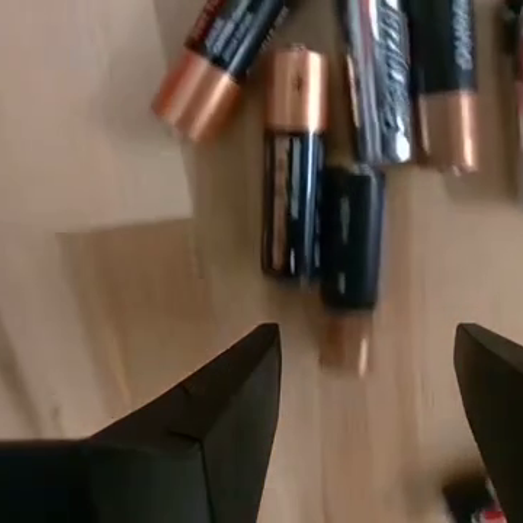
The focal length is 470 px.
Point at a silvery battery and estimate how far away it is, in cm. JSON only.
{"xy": [369, 51], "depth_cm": 9.5}
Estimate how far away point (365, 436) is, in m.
0.13
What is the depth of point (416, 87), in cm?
9.9
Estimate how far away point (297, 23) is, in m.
0.10
